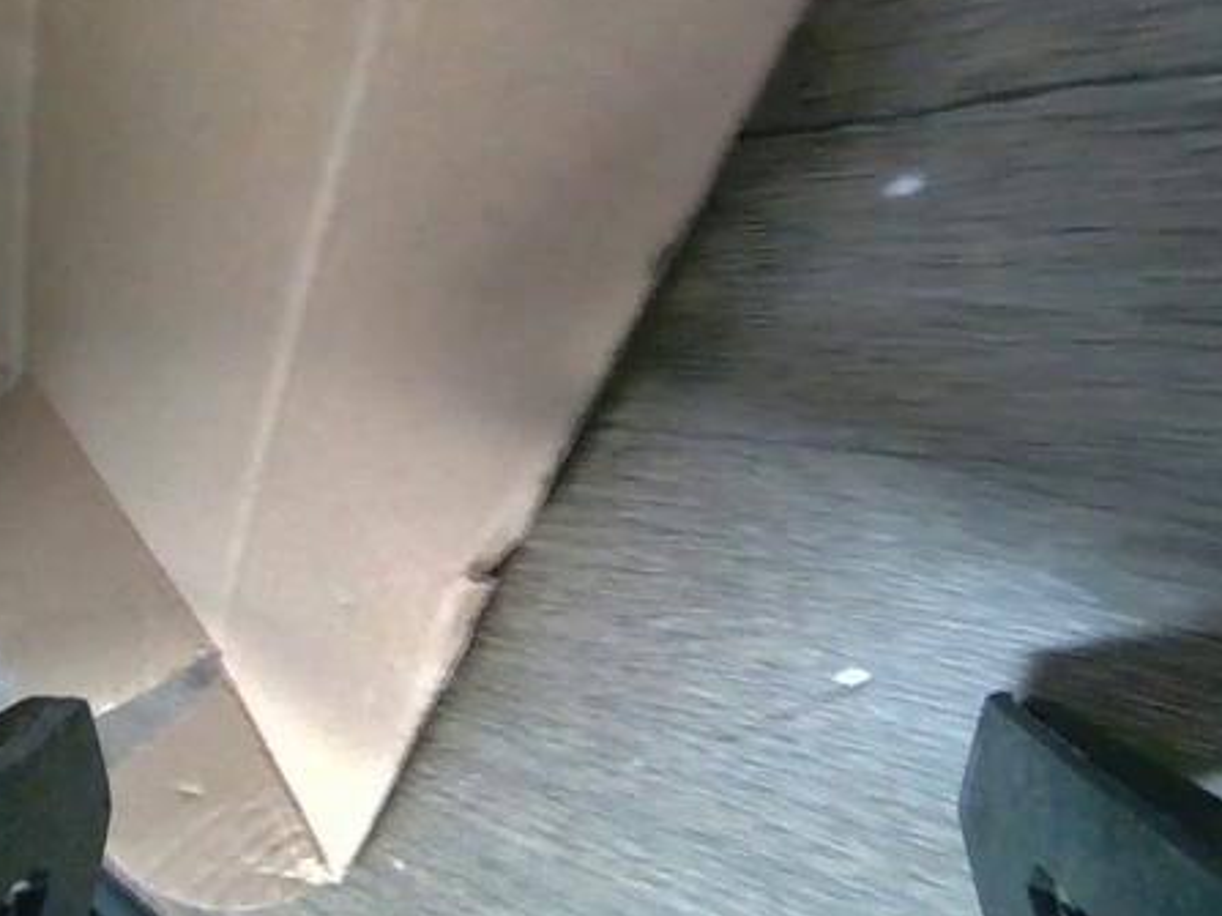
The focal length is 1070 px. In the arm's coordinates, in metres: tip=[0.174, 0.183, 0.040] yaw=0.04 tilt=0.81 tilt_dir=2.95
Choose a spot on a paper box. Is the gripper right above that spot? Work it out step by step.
Paper box: at (192, 121)
Spot straight below the gripper: (741, 637)
Gap right in the picture ≈ -0.104 m
Gap up in the picture ≈ 0.052 m
Picture right, in the arm's axes = (cos(yaw), sin(yaw)) = (cos(0.04), sin(0.04)) = (0.999, 0.040)
Picture up, in the arm's axes = (-sin(yaw), cos(yaw)) = (-0.040, 0.999)
Move = gap right * picture right + gap up * picture up = -0.104 * (0.999, 0.040) + 0.052 * (-0.040, 0.999) = (-0.106, 0.048) m
New position = tip + move = (0.174, 0.183) + (-0.106, 0.048) = (0.068, 0.231) m
Distance to move = sqrt((-0.106)^2 + 0.048^2) = 0.116 m
Lined up (within 0.02 m)? 0.116 >= 0.02, so no
